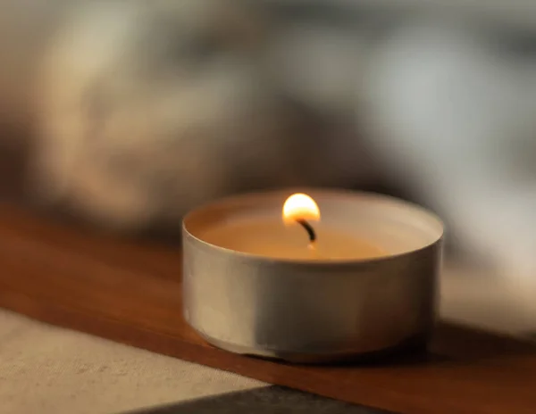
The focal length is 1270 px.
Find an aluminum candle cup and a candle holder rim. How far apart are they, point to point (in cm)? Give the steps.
Aluminum candle cup: at (312, 283), depth ≈ 18.1 cm
Candle holder rim: at (316, 260), depth ≈ 18.1 cm
Gap across the image ≈ 0.3 cm
Depth gap = 18.1 − 18.1 = 0.0 cm
Distance = √(gap across the image² + depth gap²) = √(0.3² + 0.0²) = 0.3 cm
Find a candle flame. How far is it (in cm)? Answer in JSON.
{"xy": [300, 209], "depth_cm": 20.1}
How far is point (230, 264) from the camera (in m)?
0.184
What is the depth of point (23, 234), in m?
0.241
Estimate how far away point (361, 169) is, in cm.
22.5
